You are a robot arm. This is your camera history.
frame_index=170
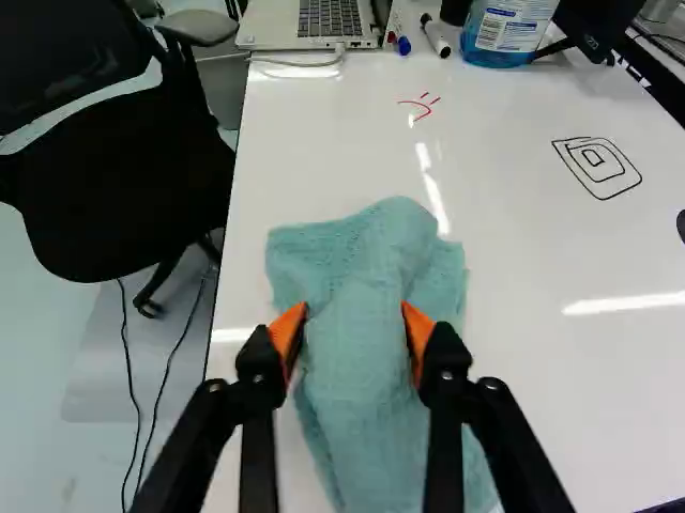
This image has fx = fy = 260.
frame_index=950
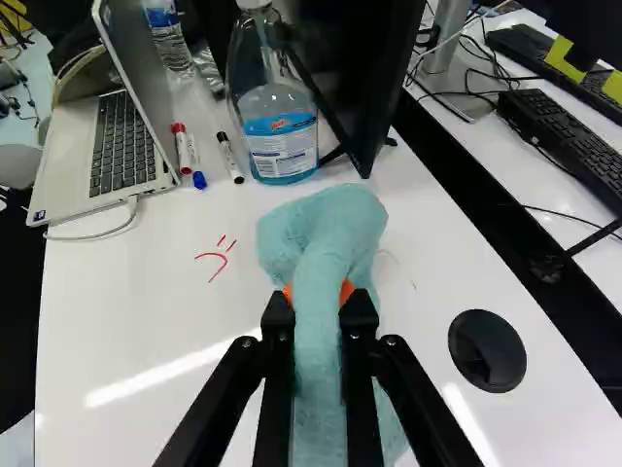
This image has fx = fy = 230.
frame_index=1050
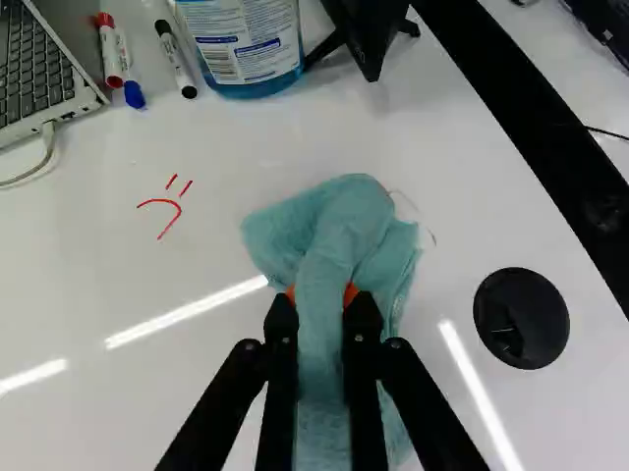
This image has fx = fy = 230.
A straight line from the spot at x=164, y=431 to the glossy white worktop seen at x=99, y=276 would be 156mm long.
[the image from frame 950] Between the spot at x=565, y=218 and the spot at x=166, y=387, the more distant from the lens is the spot at x=565, y=218.
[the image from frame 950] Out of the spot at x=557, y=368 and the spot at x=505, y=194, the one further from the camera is the spot at x=505, y=194.
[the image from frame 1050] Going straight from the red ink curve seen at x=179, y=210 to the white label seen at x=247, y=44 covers 169mm.
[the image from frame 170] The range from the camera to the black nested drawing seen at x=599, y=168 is 294mm.
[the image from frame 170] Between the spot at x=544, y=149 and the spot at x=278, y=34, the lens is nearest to the spot at x=544, y=149.
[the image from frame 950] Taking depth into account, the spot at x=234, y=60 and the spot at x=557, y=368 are 498mm apart.
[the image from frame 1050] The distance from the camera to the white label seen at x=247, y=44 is 210mm.
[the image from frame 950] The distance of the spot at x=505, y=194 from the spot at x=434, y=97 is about 249mm.
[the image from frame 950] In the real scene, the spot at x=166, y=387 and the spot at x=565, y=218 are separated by 590mm, point to point.
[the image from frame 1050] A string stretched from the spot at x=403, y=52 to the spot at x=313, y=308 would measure 331mm.
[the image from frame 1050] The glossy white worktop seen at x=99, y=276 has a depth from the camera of 226mm.
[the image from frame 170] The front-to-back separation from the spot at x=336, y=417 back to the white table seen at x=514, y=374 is 65mm.
